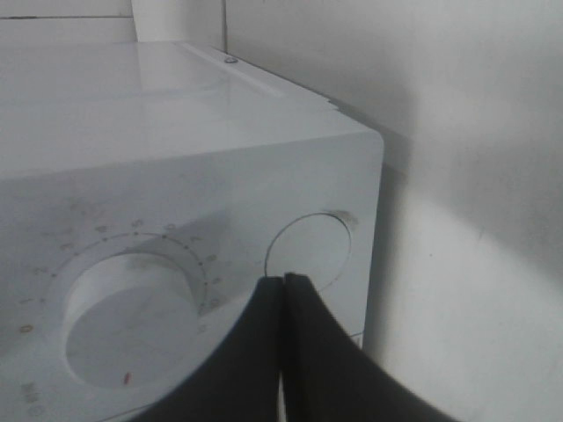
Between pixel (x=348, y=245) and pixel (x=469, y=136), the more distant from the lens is pixel (x=348, y=245).
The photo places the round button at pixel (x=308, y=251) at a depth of 165 mm.
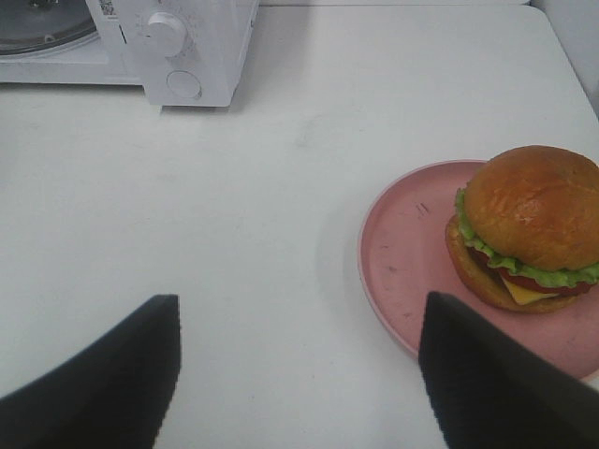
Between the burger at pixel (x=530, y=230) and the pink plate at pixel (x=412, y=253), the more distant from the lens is the pink plate.
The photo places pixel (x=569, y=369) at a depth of 320 mm.
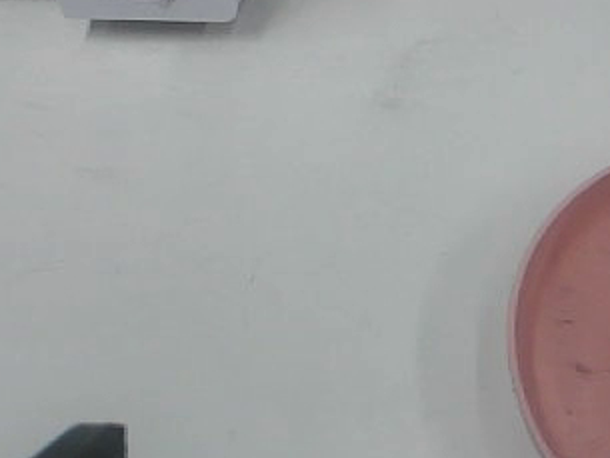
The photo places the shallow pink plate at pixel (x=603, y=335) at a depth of 381 mm.
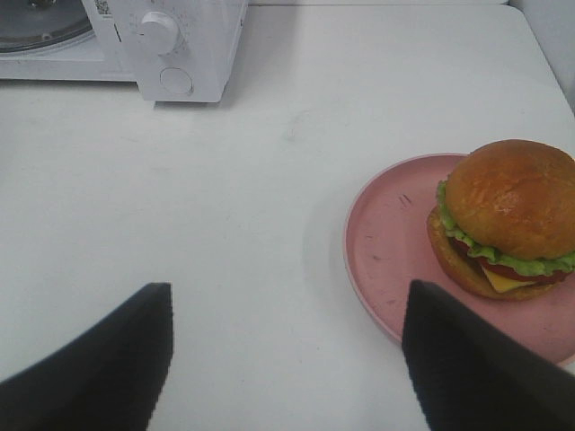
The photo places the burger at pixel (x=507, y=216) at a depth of 288 mm.
